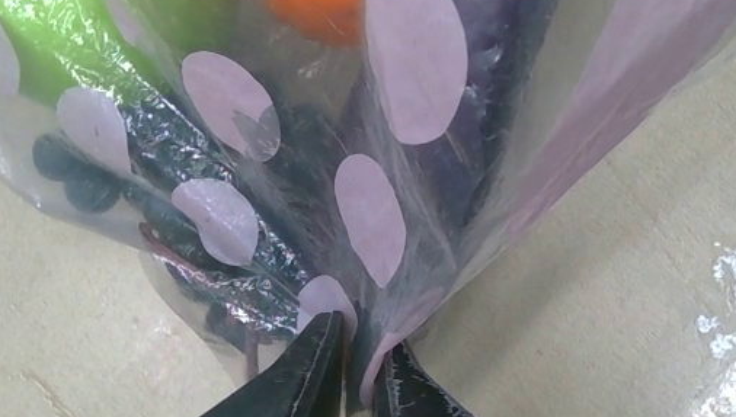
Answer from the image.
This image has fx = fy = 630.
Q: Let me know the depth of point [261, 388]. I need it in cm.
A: 9.7
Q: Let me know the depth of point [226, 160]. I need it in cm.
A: 15.1
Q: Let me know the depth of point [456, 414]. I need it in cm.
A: 8.6
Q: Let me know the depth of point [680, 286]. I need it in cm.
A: 20.0
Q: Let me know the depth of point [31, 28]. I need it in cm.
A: 16.1
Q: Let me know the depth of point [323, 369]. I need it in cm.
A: 10.9
